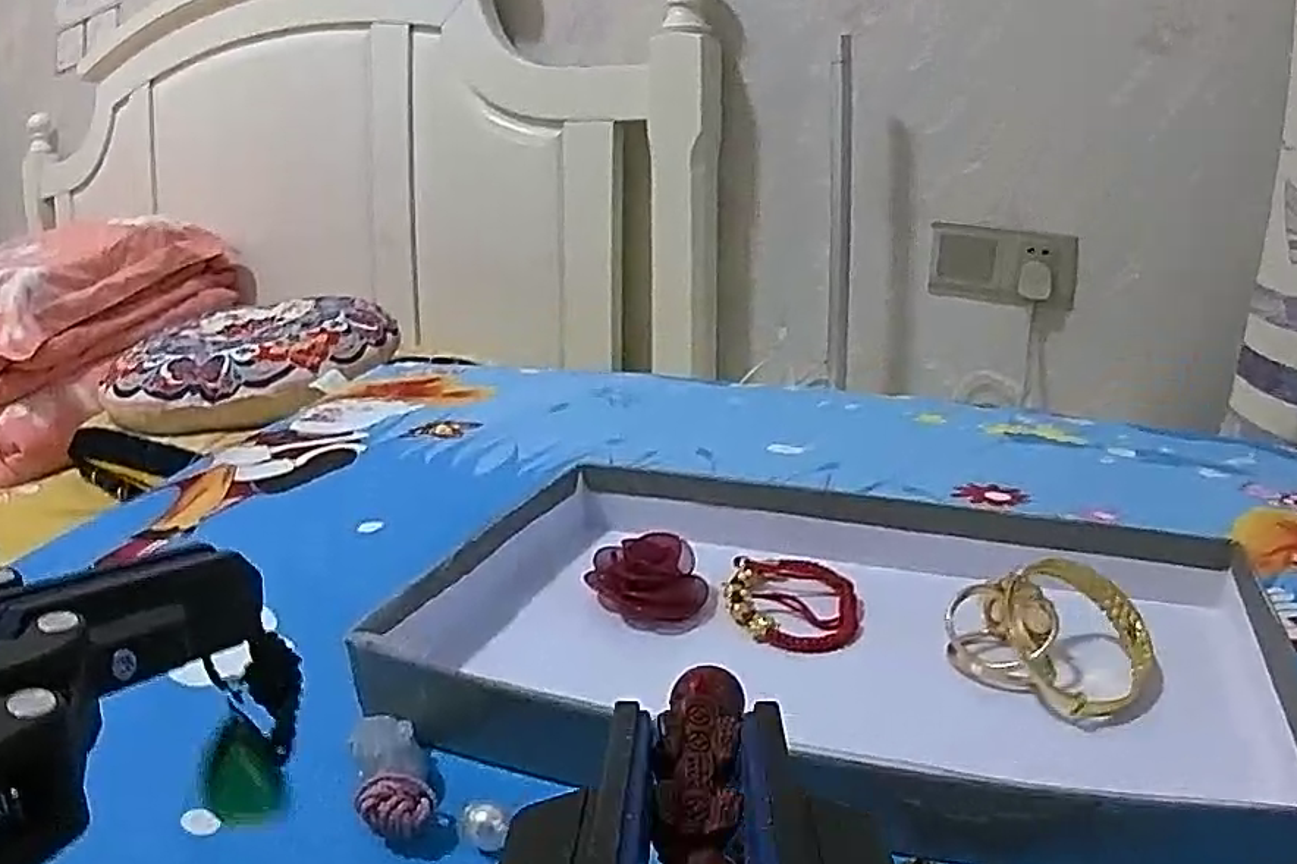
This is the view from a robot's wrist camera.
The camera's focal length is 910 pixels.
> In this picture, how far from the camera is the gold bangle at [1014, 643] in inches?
roughly 12.0 inches
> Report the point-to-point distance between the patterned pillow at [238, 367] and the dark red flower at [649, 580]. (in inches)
roughly 28.7 inches
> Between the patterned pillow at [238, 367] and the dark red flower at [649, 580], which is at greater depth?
the patterned pillow
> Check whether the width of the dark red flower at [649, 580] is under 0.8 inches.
no
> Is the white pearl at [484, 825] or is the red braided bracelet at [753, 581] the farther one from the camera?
the red braided bracelet
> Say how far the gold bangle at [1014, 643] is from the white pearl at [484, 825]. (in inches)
roughly 7.5 inches
